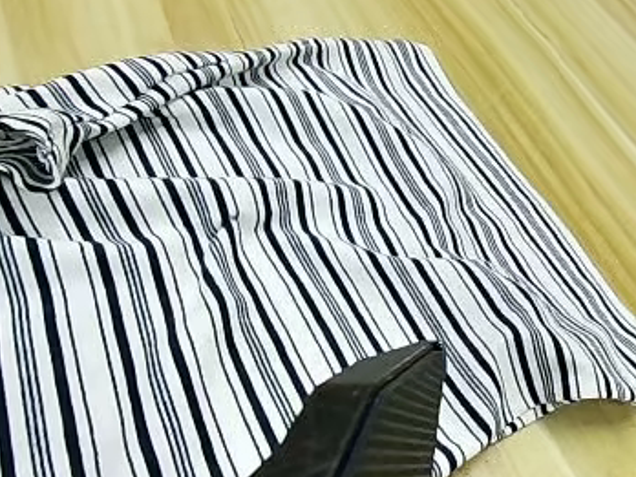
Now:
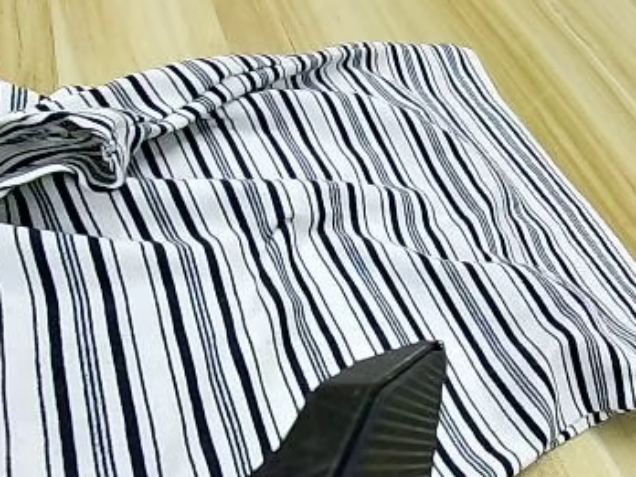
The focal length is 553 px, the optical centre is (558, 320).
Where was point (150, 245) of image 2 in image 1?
[90, 246]
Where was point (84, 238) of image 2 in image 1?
[22, 239]
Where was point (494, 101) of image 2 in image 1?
[449, 97]
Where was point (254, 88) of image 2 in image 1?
[199, 86]
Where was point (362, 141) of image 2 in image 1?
[312, 138]
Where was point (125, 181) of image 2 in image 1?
[63, 182]
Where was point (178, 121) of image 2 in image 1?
[119, 120]
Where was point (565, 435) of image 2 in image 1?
[512, 427]
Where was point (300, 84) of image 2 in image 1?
[248, 81]
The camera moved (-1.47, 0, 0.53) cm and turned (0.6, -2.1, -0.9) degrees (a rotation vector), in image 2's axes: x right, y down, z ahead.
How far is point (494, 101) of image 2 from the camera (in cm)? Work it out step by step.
Match in image 1: (449, 97)
Lens distortion: small
Corrected for the turn = (449, 97) rotated by (-0.6, 2.1, 0.9) degrees = (474, 104)
Parallax in x = 474 − 494 = -20 px
Pixels from centre = 474 − 558 = -84 px
Depth = (focal length × move right − pixels from centre × move ahead) ÷ parallax = (553 × (-1.47) − (-84) × 0.53) ÷ (-20) = (-812.91 − (-44.52)) ÷ (-20) = -768.39 ÷ (-20) = 38.4 cm
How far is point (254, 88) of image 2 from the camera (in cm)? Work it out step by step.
Match in image 1: (199, 86)
Lens distortion: small
Corrected for the turn = (199, 86) rotated by (-0.6, 2.1, 0.9) degrees = (232, 93)
Parallax in x = 232 − 254 = -22 px
Pixels from centre = 232 − 558 = -326 px
Depth = (focal length × move right − pixels from centre × move ahead) ÷ parallax = (553 × (-1.47) − (-326) × 0.53) ÷ (-22) = (-812.91 − (-172.78)) ÷ (-22) = -640.13 ÷ (-22) = 29.1 cm
